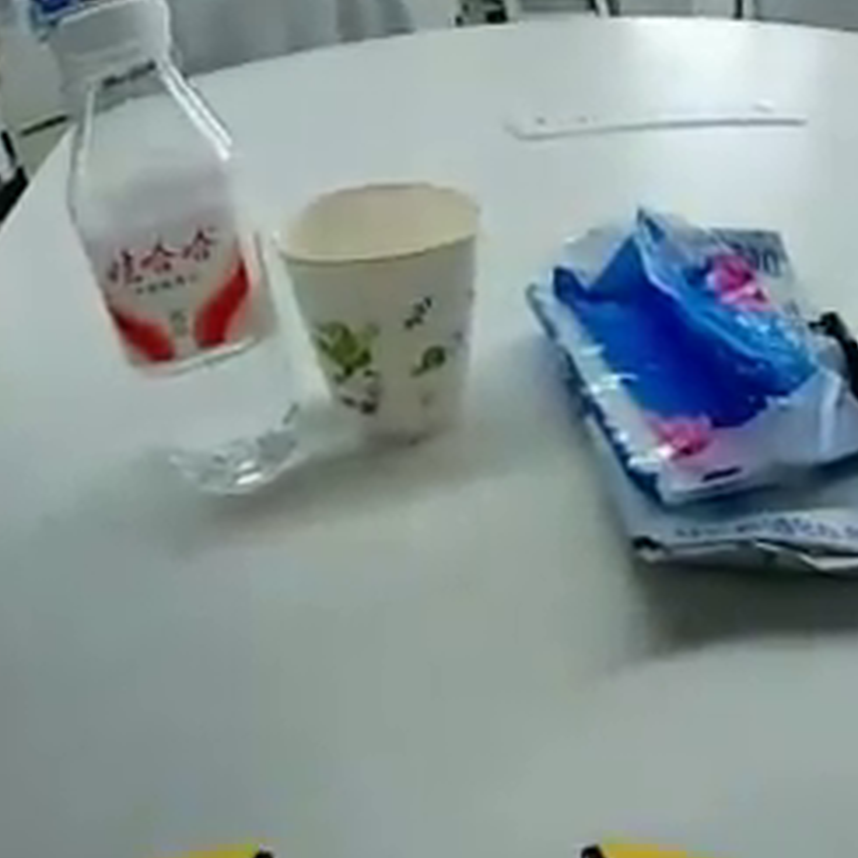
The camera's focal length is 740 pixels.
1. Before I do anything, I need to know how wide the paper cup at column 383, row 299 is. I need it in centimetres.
That'd be about 5.8 cm.
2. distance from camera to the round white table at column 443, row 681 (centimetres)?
I'd say 20.8 cm.
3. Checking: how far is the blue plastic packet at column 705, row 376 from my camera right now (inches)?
I'd say 9.9 in.
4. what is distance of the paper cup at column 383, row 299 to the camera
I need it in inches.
Around 9.0 in.
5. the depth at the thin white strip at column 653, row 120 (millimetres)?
The depth is 539 mm.
